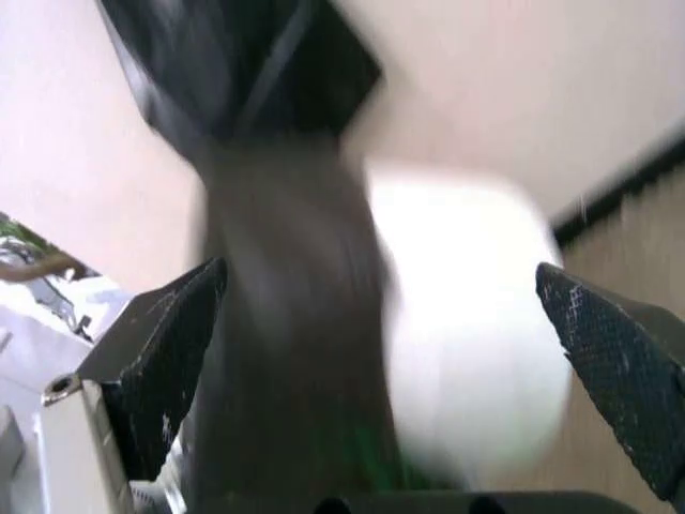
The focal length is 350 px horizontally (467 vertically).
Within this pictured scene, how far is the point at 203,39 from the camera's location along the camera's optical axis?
444 millimetres

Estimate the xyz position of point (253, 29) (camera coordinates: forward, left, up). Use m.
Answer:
(0.436, 0.109, 0.218)

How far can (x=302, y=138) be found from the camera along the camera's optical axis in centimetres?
50.2

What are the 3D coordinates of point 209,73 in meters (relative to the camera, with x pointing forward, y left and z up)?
(0.466, 0.176, 0.189)

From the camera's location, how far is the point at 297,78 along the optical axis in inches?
18.21

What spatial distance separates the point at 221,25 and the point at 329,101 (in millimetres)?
154

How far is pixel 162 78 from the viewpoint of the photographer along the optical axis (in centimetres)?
47.8

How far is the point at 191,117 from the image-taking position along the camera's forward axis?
1.654 feet

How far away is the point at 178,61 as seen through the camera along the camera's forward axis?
0.463 metres

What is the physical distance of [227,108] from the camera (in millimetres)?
491

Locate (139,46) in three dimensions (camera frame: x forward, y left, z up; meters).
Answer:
(0.459, 0.267, 0.214)

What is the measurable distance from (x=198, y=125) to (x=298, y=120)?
15.0cm

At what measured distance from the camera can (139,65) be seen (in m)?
0.475

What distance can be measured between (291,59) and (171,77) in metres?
0.172

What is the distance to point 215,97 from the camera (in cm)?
48.3
